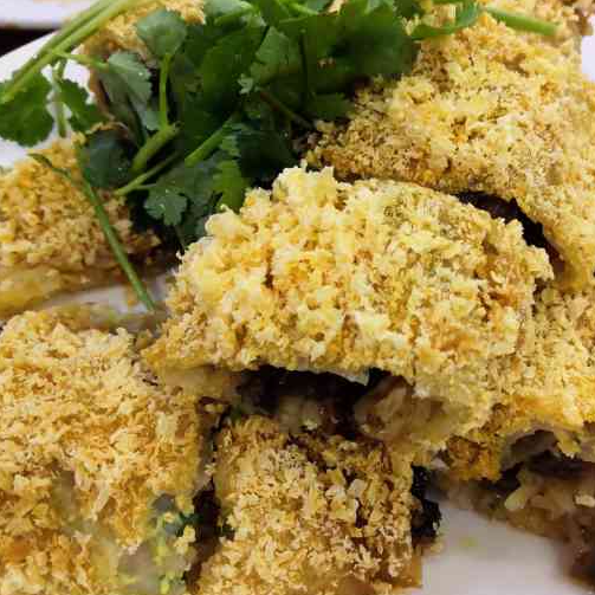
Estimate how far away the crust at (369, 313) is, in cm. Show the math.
Edges: (184, 253), (520, 343)
Physical span ≈ 6.5 cm
Apparent span = sqrt((520 - 184)^2 + (343 - 253)^2) = 348 px
Focal length ≈ 860 px
Depth = focal length * physical span / apparent span = 860 * 6.5 / 348 = 16.1 cm
